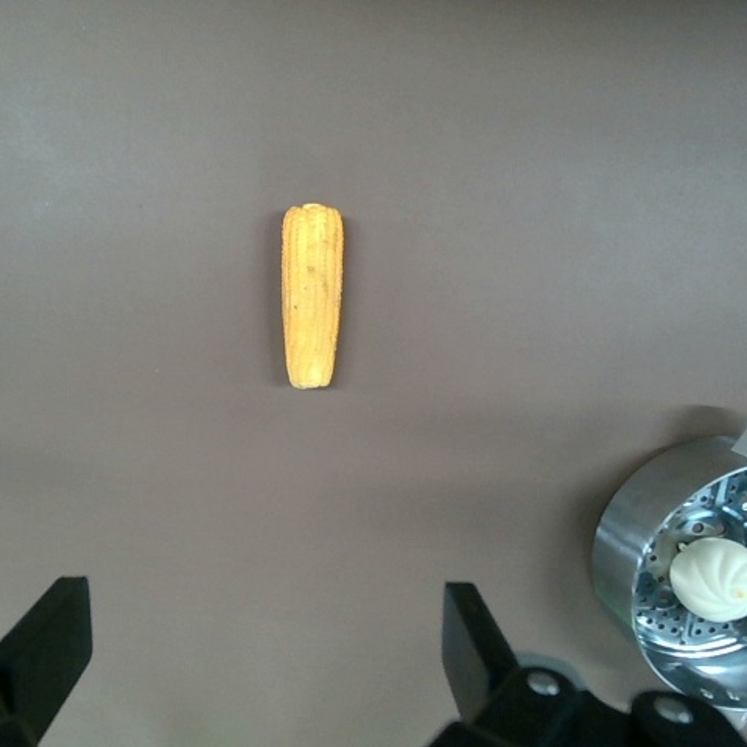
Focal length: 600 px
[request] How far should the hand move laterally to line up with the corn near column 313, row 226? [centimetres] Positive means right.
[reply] +1.5
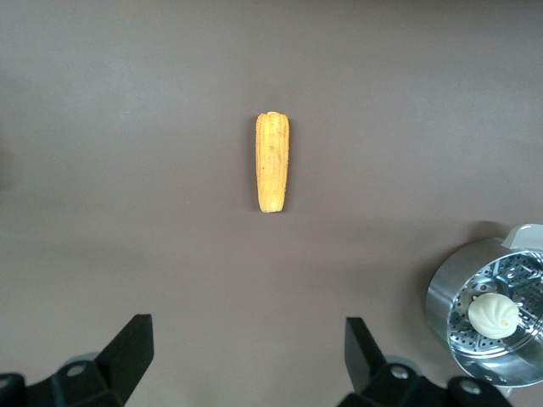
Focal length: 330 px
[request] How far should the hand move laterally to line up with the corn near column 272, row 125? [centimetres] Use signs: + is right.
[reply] +1.3
